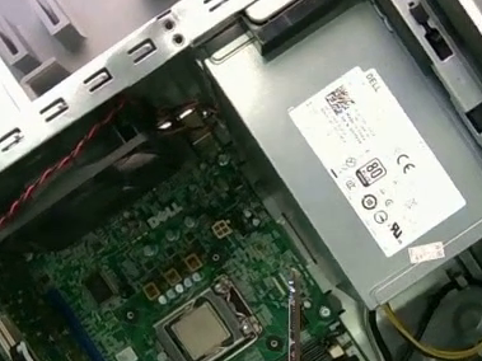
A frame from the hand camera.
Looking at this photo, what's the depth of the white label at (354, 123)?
Roughly 22.2 cm.

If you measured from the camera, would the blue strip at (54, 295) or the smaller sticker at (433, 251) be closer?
The smaller sticker.

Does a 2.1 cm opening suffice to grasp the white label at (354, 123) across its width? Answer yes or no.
No.

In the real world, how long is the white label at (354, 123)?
Roughly 7.7 cm.

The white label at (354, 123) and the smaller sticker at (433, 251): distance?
Roughly 6.6 cm.

